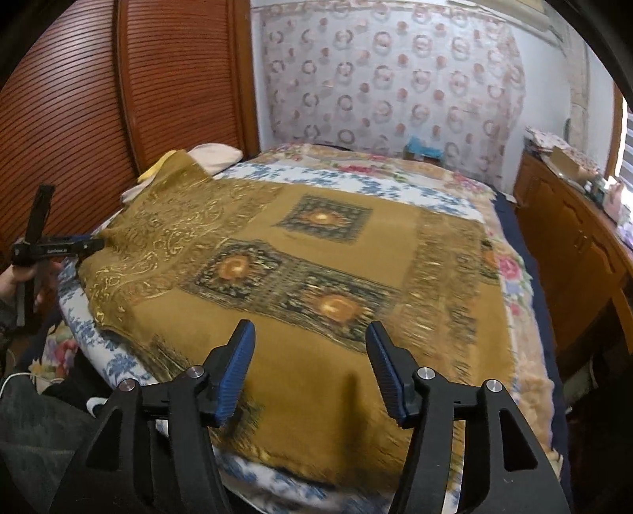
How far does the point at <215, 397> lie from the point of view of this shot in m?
0.065m

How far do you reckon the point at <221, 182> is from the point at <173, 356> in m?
0.348m

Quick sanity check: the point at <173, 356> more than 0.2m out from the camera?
no

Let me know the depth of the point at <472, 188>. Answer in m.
1.073m

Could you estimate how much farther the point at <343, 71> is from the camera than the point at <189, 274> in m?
1.330m

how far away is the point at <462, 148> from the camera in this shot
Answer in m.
1.548m

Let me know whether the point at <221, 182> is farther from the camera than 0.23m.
yes

